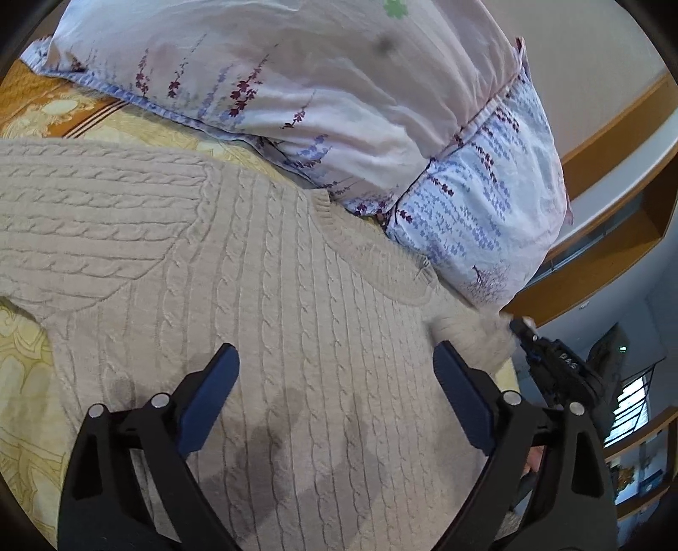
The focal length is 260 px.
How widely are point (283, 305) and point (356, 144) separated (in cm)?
17.4

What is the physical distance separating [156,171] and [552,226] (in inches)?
24.66

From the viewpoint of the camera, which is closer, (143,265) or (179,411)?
(179,411)

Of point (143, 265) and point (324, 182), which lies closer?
point (143, 265)

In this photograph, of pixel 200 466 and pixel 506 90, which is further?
pixel 506 90

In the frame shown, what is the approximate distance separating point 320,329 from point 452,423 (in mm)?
194

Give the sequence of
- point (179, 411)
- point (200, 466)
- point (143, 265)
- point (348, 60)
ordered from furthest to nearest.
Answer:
point (348, 60) → point (143, 265) → point (200, 466) → point (179, 411)

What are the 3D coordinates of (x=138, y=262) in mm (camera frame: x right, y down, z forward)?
(-106, -8, 109)

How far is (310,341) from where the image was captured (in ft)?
0.558

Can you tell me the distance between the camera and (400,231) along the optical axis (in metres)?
0.326

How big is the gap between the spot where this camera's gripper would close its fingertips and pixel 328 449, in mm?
70

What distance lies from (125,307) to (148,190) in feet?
0.267

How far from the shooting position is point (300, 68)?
170mm

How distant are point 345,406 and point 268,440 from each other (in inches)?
2.46

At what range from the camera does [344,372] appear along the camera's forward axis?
17.8 centimetres

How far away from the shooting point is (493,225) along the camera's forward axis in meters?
0.335

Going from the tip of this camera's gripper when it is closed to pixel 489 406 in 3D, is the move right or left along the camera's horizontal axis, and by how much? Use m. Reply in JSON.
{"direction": "right", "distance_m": 0.048}

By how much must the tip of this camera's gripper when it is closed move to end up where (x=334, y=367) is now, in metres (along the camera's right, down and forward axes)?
(-0.002, 0.027, 0.043)

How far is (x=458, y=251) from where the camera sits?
351mm

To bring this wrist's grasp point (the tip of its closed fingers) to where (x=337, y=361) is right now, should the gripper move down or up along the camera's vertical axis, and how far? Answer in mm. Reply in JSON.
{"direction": "down", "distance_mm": 24}

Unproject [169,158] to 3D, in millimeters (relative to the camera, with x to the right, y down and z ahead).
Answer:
(-126, -89, 151)

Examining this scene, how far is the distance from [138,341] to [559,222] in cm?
67.6

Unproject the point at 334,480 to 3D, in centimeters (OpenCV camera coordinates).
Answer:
(-0.2, 12.3, 12.4)

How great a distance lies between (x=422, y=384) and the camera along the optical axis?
9.28 inches

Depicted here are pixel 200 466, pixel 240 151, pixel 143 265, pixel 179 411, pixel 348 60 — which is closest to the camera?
pixel 179 411

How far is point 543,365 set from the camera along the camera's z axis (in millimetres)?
232

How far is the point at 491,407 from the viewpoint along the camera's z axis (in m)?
0.064
